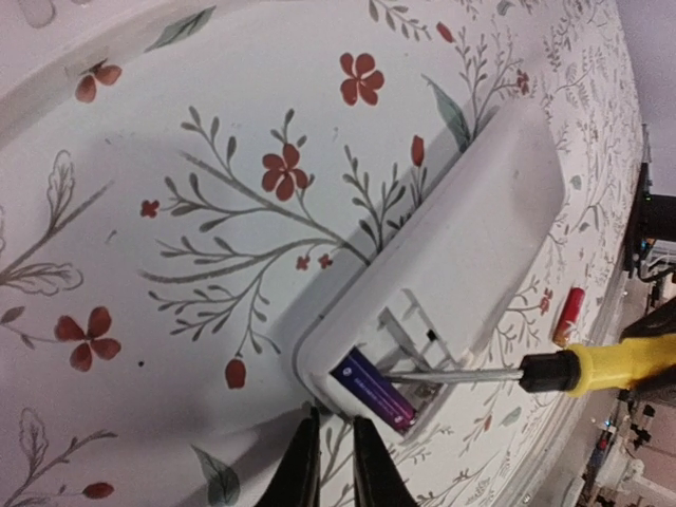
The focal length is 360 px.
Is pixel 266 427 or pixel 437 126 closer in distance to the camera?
pixel 266 427

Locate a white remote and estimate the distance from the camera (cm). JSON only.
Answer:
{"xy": [475, 243], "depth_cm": 10.1}

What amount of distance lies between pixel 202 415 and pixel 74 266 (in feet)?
0.15

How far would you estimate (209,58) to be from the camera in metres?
0.07

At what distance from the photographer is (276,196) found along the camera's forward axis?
0.08 m

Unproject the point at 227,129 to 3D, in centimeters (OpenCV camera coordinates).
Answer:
(-2.3, -2.6, 7.4)

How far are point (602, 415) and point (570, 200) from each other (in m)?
0.53

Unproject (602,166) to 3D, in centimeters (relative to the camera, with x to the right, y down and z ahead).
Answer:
(22.6, -7.0, 24.2)

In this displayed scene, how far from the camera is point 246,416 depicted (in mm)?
85

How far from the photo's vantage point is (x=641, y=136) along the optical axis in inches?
15.95

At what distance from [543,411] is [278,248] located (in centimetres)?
25.2

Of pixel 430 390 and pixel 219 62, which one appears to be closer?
pixel 219 62

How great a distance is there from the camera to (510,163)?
4.23 inches

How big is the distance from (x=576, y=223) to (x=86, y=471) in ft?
0.90

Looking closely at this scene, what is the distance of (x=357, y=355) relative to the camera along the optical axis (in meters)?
0.09

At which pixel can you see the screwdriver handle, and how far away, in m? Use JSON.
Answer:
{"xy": [623, 364], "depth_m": 0.092}

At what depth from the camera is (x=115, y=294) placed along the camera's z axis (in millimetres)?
64

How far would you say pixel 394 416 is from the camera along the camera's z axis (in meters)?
0.10

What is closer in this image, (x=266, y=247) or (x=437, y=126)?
(x=266, y=247)
